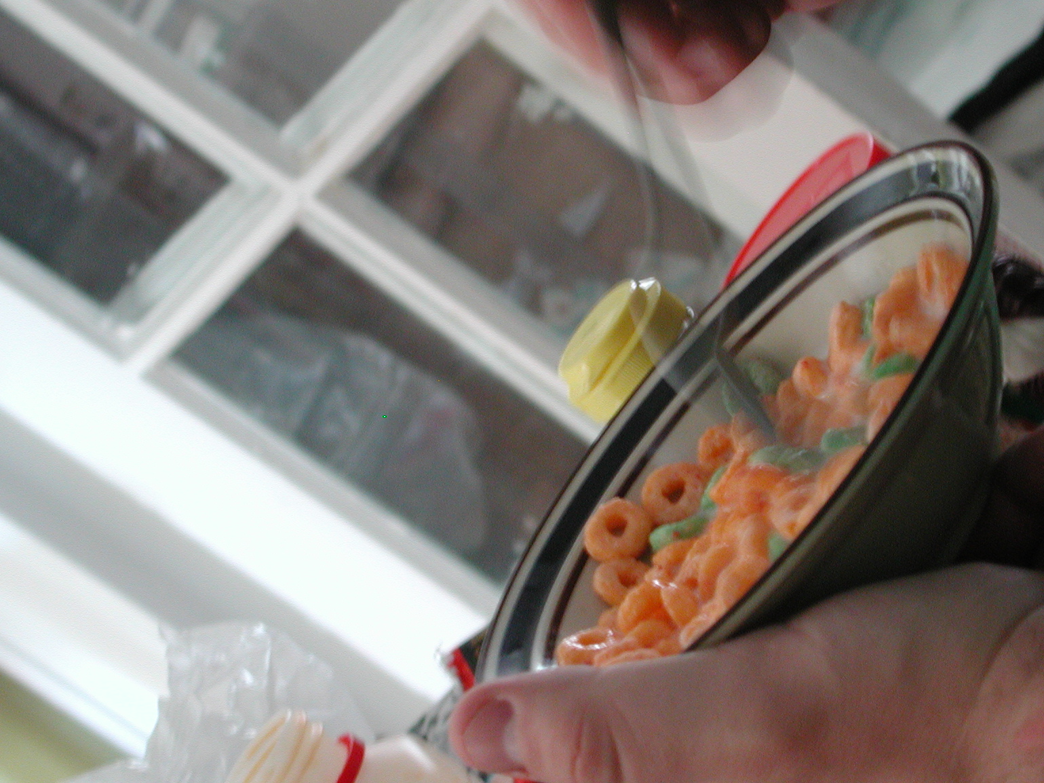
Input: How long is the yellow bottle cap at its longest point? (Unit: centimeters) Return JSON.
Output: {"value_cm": 4.9}
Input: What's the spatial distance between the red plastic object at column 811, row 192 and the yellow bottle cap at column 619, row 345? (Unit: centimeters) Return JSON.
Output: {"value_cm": 10.2}
